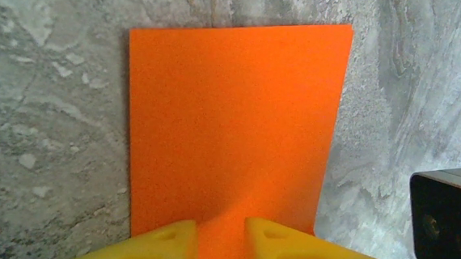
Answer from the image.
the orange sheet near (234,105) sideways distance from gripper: right 4 millimetres
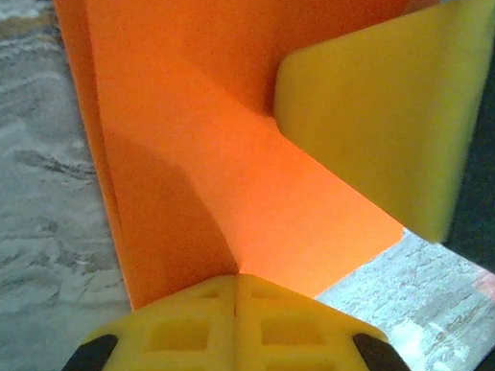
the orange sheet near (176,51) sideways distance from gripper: left 10 millimetres
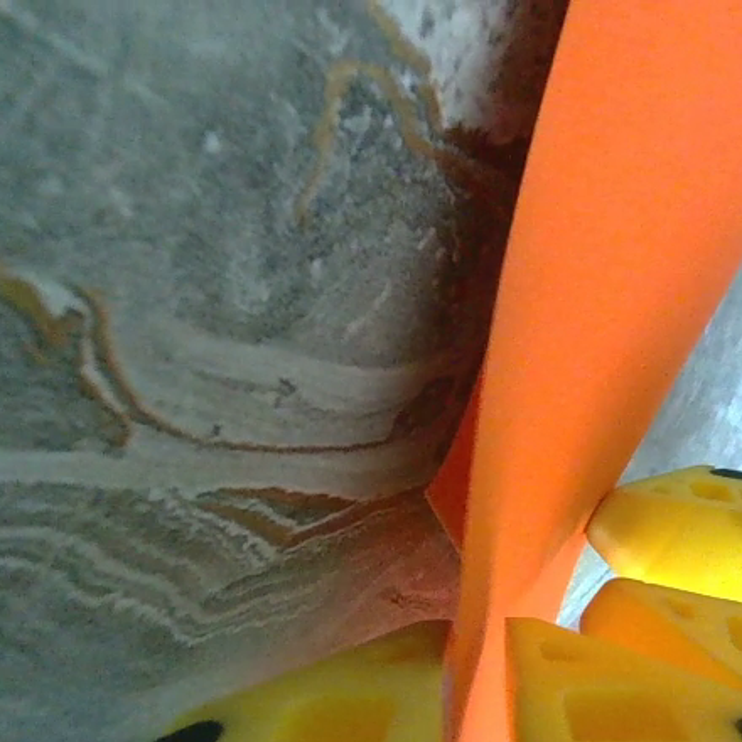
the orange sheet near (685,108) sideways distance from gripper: right 27 millimetres
